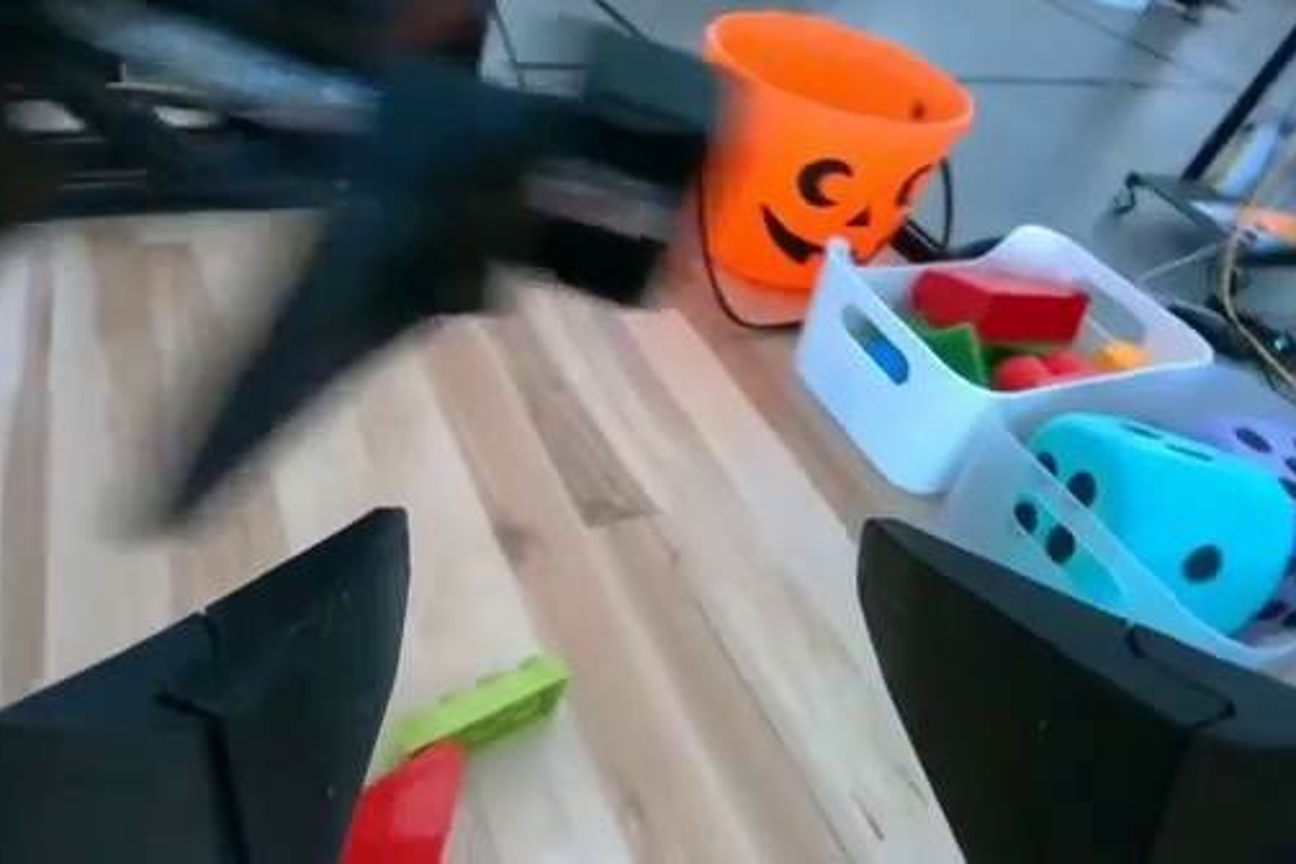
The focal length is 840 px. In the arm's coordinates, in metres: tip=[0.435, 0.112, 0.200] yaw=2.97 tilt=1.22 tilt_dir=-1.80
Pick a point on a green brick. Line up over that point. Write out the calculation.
Green brick: at (477, 700)
Spot straight below the gripper: below the image
Gap right in the image ≈ -0.010 m
Gap up in the image ≈ 0.082 m
Image right, in the arm's axes = (cos(yaw), sin(yaw)) = (cos(2.97), sin(2.97)) = (-0.985, 0.171)
Image up, in the arm's axes = (-sin(yaw), cos(yaw)) = (-0.171, -0.985)
Move = gap right × image right + gap up × image up = -0.010 × (-0.985, 0.171) + 0.082 × (-0.171, -0.985) = (-0.004, -0.082) m
Goal = tip + move = (0.435, 0.112) + (-0.004, -0.082) = (0.431, 0.030) m
Distance to move = √((-0.004)² + (-0.082)²) = 0.082 m
Lined up already (within 0.02 m)? 0.082 ≥ 0.02, so no
